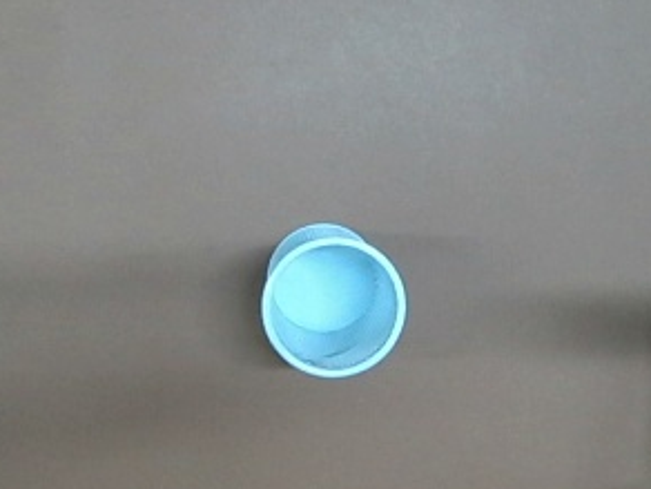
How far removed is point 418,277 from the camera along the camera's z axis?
64.0 cm

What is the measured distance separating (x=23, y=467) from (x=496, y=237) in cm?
39.2

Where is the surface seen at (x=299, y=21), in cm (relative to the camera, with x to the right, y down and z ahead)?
(-1.9, -15.6, 61.3)

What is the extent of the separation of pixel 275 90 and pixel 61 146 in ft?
0.516

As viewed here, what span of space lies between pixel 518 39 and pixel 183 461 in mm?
393

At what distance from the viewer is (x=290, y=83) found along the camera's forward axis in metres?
0.617

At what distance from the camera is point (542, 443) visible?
66.1 centimetres

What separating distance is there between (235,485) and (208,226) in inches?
7.79

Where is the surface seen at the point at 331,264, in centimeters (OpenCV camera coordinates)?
(0.3, 1.5, 62.2)

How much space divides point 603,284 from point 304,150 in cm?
24.3

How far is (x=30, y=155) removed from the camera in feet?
1.993

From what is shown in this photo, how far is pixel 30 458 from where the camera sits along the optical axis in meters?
0.632

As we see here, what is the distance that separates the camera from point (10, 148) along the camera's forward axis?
1.988 feet

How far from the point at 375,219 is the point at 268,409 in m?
0.162

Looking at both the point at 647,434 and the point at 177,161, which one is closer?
the point at 177,161

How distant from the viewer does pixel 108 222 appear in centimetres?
61.7

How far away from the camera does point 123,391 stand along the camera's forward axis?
63.2 centimetres

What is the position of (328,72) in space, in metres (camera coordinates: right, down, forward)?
(0.001, -0.121, 0.618)

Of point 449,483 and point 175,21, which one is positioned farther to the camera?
point 449,483

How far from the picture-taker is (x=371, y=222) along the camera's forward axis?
0.632m

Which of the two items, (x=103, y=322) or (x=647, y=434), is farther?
(x=647, y=434)
